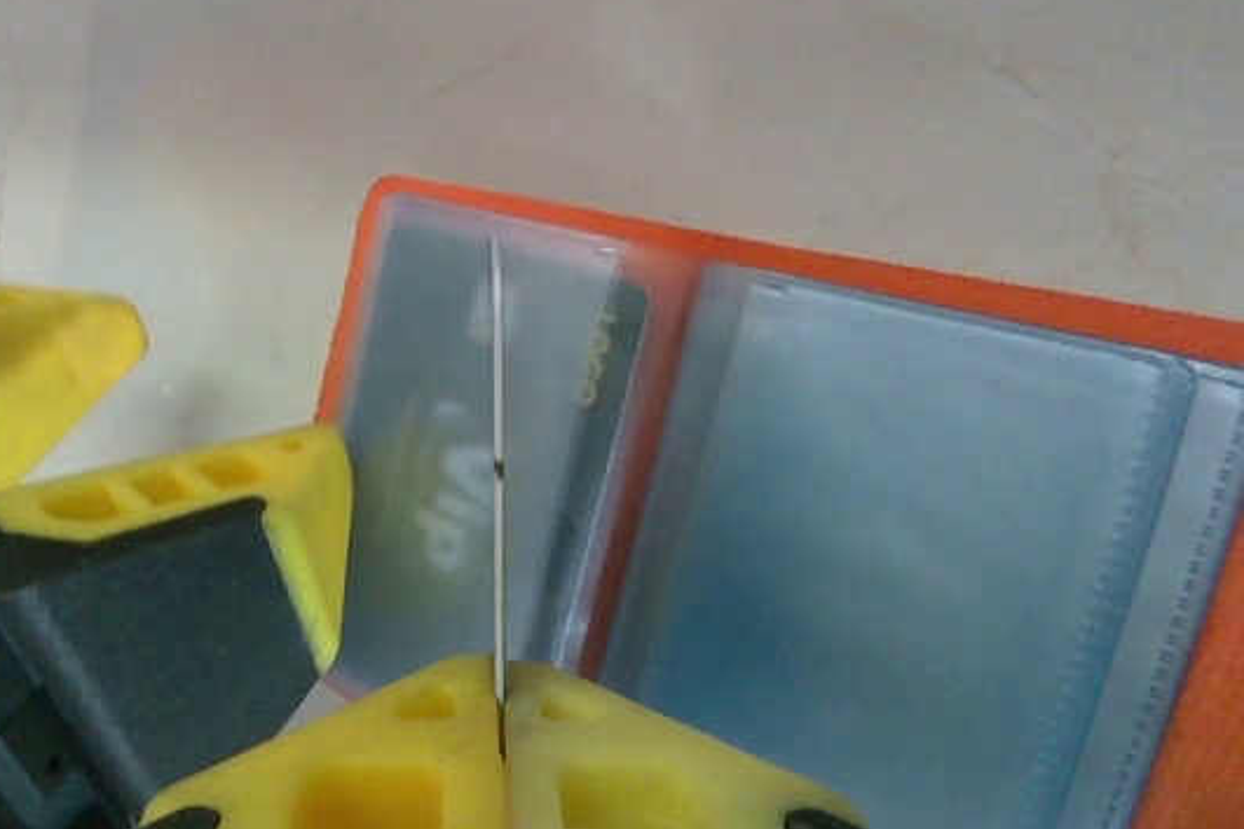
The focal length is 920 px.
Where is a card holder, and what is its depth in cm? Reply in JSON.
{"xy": [928, 549], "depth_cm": 11.7}
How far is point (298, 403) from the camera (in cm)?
22.6
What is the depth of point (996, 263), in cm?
12.0
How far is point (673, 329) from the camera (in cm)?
14.7
